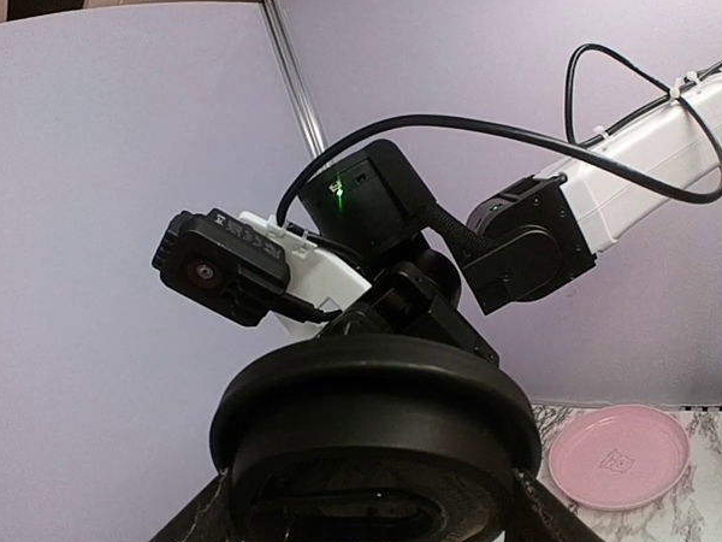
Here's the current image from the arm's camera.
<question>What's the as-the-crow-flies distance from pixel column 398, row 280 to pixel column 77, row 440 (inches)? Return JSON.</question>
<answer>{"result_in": 23.7}</answer>
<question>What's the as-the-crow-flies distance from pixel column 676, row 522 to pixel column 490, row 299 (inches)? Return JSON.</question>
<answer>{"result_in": 15.6}</answer>
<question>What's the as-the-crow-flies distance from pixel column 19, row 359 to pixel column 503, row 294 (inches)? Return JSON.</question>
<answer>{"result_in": 24.8}</answer>
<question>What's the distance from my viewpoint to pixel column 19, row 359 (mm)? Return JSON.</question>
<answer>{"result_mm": 439}</answer>
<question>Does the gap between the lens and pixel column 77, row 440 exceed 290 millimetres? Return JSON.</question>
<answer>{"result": true}</answer>
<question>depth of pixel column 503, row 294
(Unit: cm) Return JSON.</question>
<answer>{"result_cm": 22.0}</answer>
